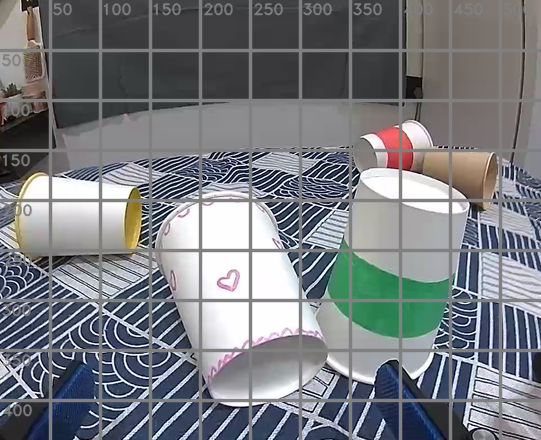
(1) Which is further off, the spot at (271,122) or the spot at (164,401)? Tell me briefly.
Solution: The more distant is the spot at (271,122).
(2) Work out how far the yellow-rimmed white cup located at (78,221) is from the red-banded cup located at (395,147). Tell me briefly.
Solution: It comes to 35.5 cm.
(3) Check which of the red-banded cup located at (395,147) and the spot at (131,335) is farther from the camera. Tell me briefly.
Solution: I think the red-banded cup located at (395,147).
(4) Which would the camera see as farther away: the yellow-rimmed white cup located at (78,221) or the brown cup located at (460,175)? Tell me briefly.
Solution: Farther: the brown cup
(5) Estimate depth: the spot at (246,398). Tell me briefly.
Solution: It's 14.2 cm away.
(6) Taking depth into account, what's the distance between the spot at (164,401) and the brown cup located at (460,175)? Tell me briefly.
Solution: Around 37.8 cm.
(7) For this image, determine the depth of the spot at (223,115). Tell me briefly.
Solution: 103.9 cm.
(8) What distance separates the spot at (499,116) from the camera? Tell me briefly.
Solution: Approximately 78.1 cm.
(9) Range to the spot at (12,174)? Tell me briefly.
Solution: The depth is 69.2 cm.
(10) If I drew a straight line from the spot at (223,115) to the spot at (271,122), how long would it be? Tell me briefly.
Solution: About 15.2 cm apart.
